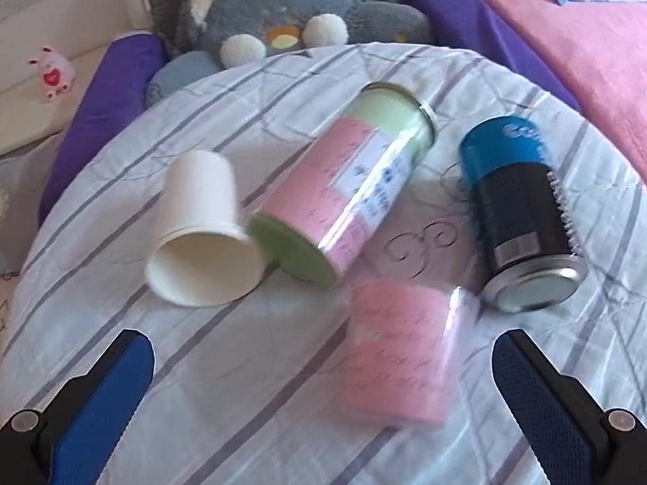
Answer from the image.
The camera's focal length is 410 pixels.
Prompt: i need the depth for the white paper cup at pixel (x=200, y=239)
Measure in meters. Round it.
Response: Roughly 0.24 m.

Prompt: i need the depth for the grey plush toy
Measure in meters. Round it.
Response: Roughly 0.80 m.

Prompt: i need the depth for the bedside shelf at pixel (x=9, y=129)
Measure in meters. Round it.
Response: Roughly 0.99 m.

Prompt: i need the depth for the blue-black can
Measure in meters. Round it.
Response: Roughly 0.21 m.

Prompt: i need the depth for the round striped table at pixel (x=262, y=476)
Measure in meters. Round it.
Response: Roughly 0.20 m.

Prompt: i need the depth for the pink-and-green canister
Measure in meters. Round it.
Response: Roughly 0.23 m.

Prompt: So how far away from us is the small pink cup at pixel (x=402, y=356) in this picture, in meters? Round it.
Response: Its depth is about 0.18 m.

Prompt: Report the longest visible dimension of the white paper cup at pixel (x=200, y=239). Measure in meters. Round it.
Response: About 0.11 m.

